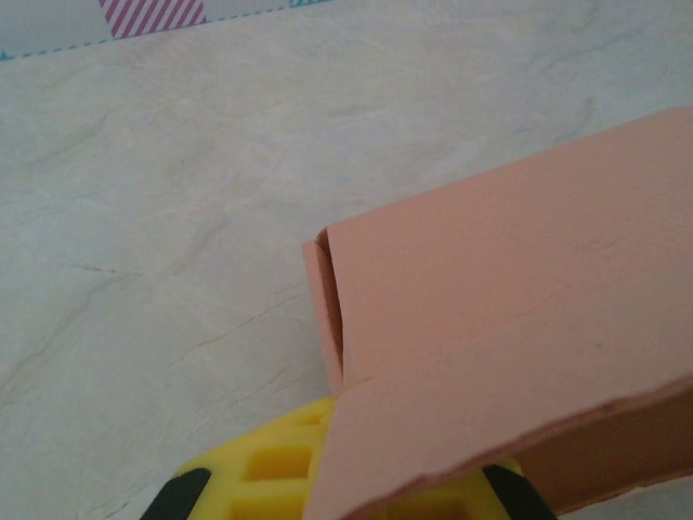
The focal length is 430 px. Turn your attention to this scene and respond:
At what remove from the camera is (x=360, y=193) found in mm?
248

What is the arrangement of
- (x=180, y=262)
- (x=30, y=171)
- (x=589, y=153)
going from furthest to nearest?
(x=30, y=171)
(x=180, y=262)
(x=589, y=153)

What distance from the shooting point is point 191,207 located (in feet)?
0.786

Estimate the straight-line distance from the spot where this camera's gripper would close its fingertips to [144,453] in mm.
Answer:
106

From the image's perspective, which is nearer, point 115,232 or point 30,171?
point 115,232

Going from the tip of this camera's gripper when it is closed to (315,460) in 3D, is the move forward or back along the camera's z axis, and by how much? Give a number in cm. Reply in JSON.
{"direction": "back", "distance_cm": 2.6}

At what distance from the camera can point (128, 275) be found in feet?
0.687

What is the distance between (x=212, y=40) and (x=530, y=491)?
405mm

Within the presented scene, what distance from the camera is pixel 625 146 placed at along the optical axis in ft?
0.455

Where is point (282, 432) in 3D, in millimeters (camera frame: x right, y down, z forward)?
(-10, 30, 74)

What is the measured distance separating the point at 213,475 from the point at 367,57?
352mm

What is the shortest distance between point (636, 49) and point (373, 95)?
0.803ft

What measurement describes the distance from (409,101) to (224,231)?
172 mm

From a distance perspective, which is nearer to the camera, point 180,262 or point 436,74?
point 180,262

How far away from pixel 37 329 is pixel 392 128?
0.232 meters

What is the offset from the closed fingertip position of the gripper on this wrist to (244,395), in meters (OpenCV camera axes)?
(-0.040, 0.019, 0.080)

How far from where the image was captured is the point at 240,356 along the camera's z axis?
0.183 metres

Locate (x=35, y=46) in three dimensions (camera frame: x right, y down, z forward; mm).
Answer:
(-266, -188, 367)

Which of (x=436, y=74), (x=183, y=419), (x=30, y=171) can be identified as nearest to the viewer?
(x=183, y=419)

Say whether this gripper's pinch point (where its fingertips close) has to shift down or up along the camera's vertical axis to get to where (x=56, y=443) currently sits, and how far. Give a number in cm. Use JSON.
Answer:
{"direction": "down", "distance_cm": 3.4}

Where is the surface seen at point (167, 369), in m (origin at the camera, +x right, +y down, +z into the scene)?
(-0.073, 0.046, 0.179)

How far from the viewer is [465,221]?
132 mm

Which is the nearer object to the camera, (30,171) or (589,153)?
(589,153)

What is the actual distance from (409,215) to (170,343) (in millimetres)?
119

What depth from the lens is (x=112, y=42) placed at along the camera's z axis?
1.187ft

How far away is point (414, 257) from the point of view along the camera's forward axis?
12.7 centimetres

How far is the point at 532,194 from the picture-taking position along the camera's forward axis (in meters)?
0.132
